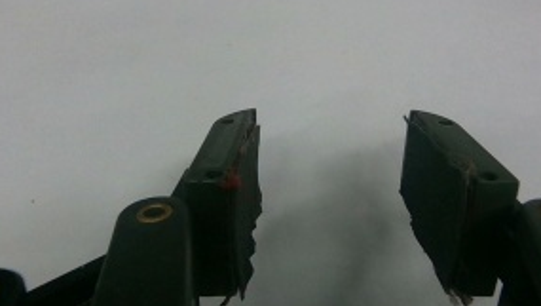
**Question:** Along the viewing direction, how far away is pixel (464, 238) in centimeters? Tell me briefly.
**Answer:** The depth is 7.2 cm.

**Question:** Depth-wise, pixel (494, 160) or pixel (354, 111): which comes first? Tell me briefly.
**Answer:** Closer: pixel (494, 160)

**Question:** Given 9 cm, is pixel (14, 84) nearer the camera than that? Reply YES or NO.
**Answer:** NO

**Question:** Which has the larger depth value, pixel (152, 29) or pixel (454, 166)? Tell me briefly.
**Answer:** Pixel (152, 29) is deeper.

